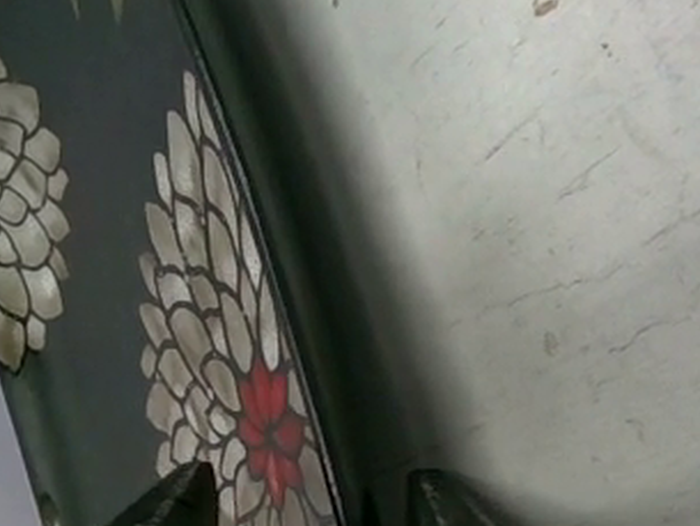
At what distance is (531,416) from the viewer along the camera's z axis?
0.128 meters

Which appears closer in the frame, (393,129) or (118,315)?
(393,129)

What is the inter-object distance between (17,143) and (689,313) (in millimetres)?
218

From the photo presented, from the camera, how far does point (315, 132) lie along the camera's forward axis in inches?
6.53

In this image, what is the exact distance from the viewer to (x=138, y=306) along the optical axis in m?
0.225

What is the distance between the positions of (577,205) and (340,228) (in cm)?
5.4

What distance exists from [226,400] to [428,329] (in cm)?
6.0

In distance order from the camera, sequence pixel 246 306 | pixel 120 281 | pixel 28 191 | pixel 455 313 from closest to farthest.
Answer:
pixel 455 313 → pixel 246 306 → pixel 120 281 → pixel 28 191

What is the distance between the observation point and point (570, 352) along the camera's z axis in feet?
0.396

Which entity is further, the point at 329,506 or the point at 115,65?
the point at 115,65

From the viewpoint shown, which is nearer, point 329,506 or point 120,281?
point 329,506

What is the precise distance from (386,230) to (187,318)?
0.067 m

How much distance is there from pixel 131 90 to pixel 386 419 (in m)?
0.097

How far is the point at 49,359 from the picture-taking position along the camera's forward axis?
0.907 feet

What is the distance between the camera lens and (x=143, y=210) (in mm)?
212

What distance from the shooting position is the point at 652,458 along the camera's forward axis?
4.35 inches

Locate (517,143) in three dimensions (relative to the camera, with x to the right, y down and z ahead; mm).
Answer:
(23, -16, 125)

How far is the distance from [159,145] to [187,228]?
0.019m

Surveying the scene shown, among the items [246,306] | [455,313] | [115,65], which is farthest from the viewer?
[115,65]

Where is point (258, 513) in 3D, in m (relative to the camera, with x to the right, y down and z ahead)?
(-0.019, 0.051, 0.180)

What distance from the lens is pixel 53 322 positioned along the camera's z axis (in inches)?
10.76

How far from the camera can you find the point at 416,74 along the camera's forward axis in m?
0.141

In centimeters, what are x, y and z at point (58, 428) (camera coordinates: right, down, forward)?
(-8.9, 5.1, 27.1)
